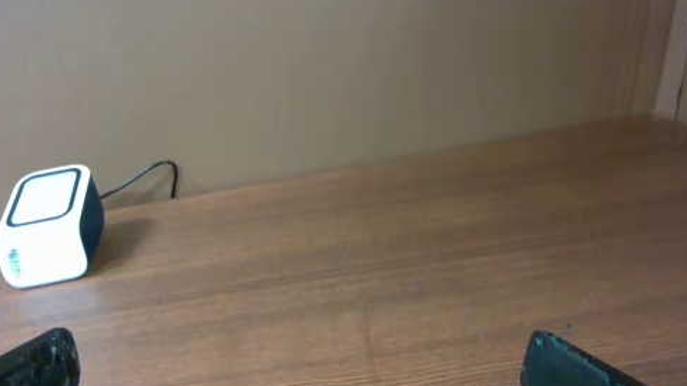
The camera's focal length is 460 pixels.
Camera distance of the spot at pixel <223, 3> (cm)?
53.1 cm from the camera.
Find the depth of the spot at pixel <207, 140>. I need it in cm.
Somewhere near 59.9 cm.
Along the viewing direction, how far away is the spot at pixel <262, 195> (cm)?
I'd say 59.2 cm.
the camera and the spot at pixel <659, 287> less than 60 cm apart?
Yes
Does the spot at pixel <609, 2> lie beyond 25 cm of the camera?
Yes
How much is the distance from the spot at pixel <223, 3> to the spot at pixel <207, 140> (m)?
Around 0.173 m, point to point.
